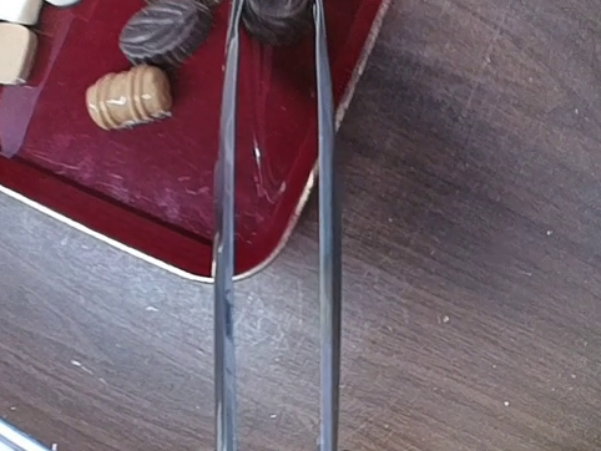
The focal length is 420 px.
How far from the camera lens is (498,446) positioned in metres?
0.187

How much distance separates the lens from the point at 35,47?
0.149 meters

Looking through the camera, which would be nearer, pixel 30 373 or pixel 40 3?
pixel 40 3

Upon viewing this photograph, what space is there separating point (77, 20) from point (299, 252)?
0.454ft

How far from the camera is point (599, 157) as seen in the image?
0.523 ft

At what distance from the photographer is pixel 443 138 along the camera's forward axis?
160 mm

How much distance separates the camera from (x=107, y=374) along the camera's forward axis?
0.182 m

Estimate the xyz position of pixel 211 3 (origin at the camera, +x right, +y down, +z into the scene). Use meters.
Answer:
(-0.034, -0.088, 0.149)

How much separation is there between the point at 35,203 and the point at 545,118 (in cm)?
21.5

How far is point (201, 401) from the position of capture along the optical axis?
0.183 m

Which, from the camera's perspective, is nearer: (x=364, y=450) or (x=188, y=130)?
(x=188, y=130)

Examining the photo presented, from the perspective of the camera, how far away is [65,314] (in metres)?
0.177

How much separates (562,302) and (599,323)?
3.0cm

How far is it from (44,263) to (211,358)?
0.298 feet

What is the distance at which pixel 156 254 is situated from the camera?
5.95 inches

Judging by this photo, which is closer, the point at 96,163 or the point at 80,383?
the point at 96,163

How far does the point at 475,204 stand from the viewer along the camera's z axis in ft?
0.541

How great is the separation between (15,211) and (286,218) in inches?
5.13

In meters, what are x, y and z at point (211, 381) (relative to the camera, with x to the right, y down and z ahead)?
(-0.040, 0.071, 0.181)

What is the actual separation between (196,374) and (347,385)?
0.069 meters

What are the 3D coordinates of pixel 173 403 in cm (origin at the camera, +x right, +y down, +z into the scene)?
(-6.0, 8.5, 18.4)
